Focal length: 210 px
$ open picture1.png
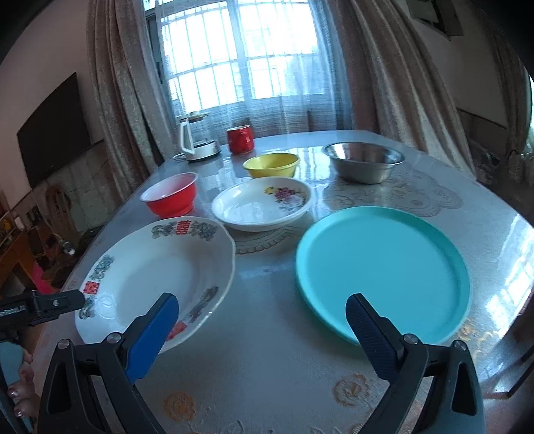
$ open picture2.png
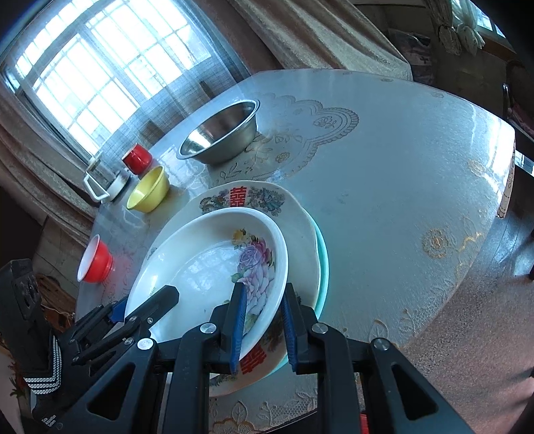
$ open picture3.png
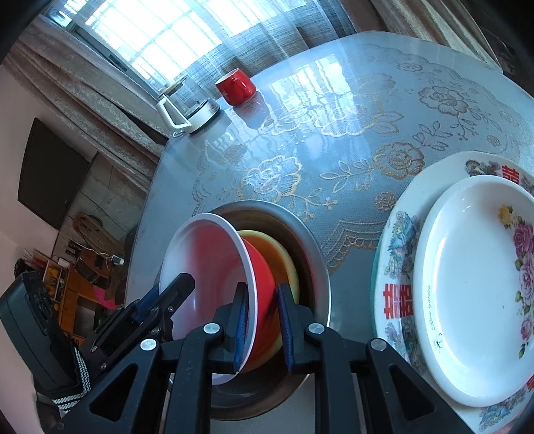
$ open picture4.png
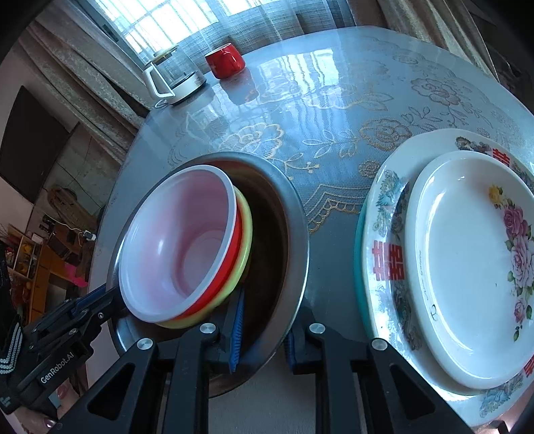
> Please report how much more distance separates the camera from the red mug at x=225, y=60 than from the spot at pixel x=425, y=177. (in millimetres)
308 mm.
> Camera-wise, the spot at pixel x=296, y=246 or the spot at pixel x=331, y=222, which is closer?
The spot at pixel x=296, y=246.
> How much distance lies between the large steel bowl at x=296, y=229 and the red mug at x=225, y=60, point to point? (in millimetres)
522 mm.
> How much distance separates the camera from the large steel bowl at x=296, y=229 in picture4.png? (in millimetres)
100 mm.
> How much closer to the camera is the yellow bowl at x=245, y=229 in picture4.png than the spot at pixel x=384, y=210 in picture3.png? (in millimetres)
51 mm.
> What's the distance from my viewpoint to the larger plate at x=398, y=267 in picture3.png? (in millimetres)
104 mm.
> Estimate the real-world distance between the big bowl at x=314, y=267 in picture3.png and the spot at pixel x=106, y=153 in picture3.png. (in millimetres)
1274 mm.
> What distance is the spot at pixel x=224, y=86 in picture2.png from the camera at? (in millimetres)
987 mm.
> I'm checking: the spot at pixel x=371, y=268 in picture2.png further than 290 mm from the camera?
No.
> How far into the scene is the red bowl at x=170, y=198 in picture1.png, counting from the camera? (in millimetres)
312 mm.
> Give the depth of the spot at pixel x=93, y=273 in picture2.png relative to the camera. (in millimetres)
300 mm.
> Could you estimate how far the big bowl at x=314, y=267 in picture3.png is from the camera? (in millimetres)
116 mm.
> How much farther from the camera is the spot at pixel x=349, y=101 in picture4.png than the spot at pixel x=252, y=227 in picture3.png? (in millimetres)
51 mm.
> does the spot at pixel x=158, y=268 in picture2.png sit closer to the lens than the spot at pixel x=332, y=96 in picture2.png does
Yes.
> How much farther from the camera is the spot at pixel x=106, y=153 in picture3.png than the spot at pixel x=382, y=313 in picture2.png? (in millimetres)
757 mm.
